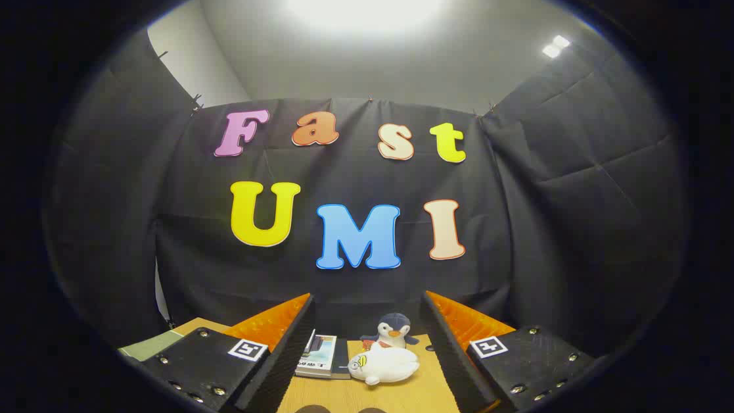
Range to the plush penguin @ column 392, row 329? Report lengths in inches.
about 21.4 in
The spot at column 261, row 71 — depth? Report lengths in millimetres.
about 1829 mm
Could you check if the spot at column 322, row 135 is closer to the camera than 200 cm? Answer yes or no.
yes
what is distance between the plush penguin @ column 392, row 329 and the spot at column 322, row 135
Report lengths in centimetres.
about 100.8 cm
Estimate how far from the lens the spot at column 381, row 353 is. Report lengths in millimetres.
about 465 mm
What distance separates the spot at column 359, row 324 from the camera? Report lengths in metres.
about 0.792 m
